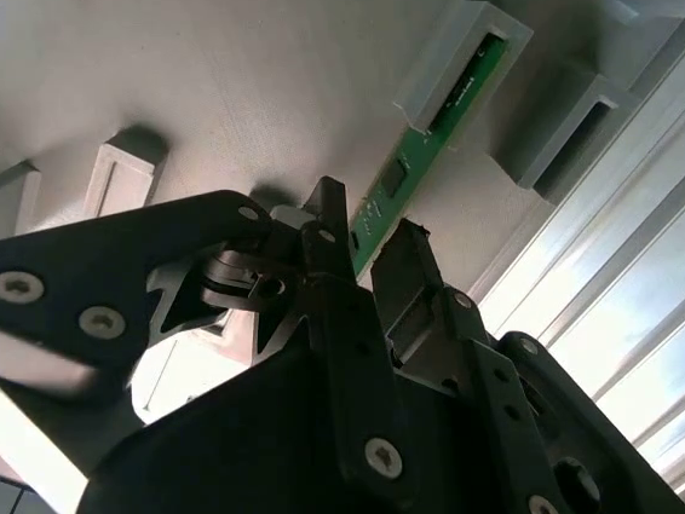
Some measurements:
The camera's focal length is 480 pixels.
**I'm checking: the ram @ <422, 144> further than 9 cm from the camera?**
yes

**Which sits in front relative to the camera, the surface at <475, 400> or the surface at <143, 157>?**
surface at <475, 400>

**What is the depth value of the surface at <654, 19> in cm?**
14.1

